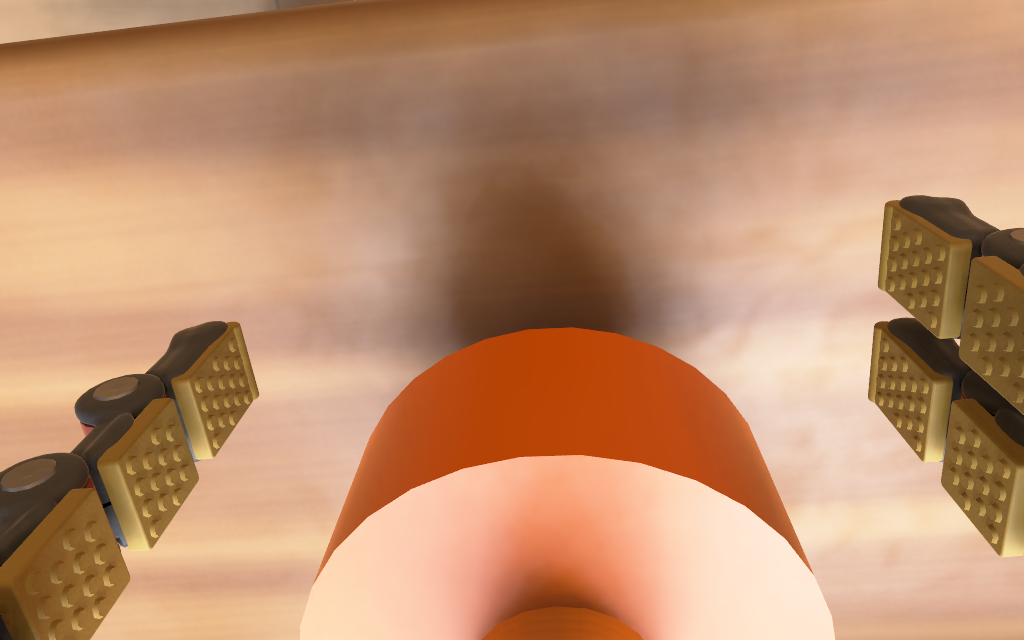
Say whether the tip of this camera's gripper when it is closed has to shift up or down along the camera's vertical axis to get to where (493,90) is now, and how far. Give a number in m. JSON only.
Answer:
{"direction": "up", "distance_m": 0.062}

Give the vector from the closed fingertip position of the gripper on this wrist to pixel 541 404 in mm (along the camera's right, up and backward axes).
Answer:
(-4, -13, 24)

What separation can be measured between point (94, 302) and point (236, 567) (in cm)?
10.4

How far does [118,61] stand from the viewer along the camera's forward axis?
211 mm

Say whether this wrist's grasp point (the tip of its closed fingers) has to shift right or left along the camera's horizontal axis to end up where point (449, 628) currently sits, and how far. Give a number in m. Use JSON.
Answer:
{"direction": "left", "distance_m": 0.020}

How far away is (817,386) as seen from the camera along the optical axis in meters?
0.239

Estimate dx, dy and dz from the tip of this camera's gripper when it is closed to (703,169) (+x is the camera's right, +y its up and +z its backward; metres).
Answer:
(0.043, 0.043, -0.045)

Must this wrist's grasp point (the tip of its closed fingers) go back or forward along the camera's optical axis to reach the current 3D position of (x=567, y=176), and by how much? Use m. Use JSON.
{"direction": "forward", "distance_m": 0.048}

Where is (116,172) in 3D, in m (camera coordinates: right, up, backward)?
(-0.110, 0.041, -0.221)

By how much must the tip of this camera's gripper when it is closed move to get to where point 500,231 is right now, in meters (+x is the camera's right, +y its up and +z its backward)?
(-0.012, 0.027, -0.055)

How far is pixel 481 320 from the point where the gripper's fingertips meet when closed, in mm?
69

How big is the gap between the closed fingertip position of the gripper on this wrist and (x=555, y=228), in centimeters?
6.1

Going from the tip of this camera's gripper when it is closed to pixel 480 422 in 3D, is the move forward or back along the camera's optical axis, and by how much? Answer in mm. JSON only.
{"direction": "back", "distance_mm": 26}

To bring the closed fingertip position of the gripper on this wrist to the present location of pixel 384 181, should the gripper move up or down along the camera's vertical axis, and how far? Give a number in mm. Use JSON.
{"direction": "up", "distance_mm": 40}

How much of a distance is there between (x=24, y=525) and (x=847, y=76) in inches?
7.90

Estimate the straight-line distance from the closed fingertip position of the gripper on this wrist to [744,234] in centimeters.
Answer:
8.0

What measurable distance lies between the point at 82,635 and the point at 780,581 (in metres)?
0.110

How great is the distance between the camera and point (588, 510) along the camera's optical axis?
0.133m

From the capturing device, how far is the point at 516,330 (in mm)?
236

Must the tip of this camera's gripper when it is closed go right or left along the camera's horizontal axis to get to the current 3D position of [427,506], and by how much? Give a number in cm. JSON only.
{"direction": "left", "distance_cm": 2.3}
